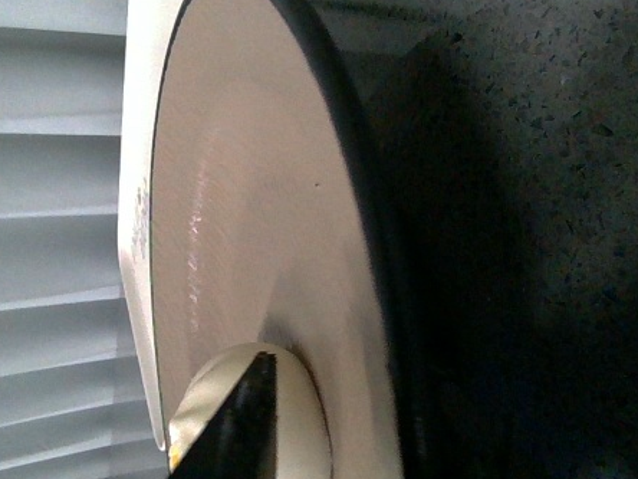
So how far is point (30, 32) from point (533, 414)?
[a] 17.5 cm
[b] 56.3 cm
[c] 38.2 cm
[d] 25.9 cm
[b]
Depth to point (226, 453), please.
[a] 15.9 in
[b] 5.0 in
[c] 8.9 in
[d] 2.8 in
[d]
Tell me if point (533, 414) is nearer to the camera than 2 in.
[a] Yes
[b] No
[b]
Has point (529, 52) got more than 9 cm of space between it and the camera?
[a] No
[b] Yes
[b]
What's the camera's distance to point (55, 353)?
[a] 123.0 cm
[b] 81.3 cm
[b]
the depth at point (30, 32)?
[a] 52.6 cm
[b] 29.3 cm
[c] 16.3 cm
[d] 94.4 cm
[a]
